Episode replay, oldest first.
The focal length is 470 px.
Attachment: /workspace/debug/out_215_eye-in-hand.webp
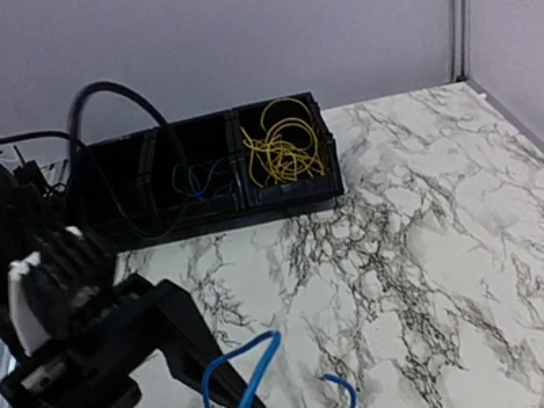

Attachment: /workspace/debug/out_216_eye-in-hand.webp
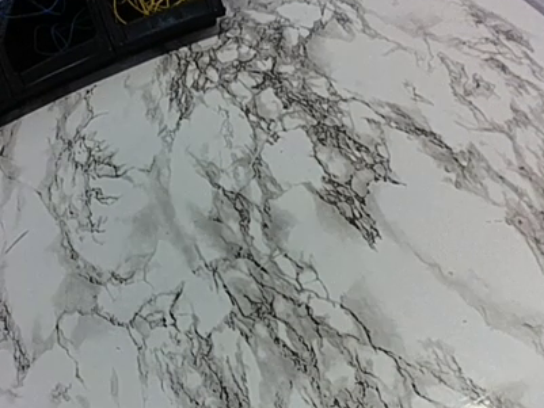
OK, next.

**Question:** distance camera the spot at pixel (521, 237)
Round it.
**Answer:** Estimated at 29 centimeters.

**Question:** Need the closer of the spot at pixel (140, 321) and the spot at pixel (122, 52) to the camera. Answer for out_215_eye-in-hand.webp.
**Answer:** The spot at pixel (140, 321) is closest.

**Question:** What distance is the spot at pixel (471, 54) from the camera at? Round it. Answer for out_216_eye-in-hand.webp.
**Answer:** 41 centimeters, roughly.

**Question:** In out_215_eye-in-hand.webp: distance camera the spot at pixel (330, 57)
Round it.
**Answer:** I'd estimate 81 centimeters.

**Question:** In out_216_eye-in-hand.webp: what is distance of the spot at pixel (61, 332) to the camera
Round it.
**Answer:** 31 centimeters.

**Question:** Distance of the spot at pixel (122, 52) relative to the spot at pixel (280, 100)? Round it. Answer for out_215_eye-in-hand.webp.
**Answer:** The distance is about 29 centimeters.

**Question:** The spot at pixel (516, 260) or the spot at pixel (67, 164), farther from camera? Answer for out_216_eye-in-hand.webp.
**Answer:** The farther one is the spot at pixel (67, 164).

